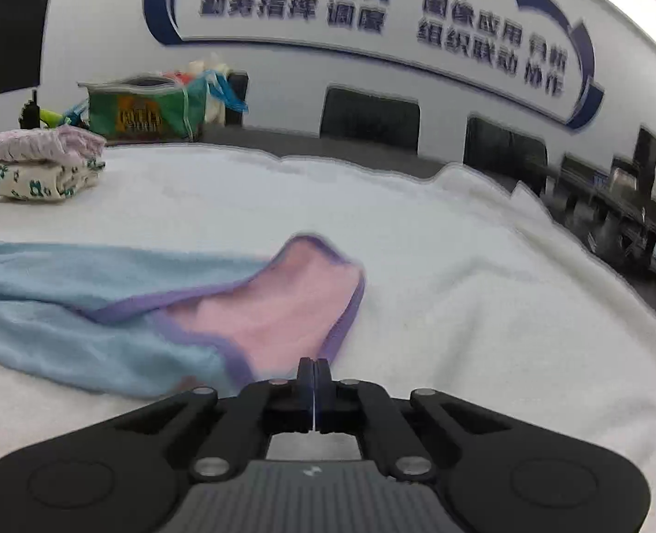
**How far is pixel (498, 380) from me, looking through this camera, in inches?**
8.0

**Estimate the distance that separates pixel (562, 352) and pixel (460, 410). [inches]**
9.2

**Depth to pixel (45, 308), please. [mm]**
166

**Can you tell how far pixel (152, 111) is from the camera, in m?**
0.629

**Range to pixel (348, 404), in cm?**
9.3

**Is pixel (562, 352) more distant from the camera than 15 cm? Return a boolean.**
True

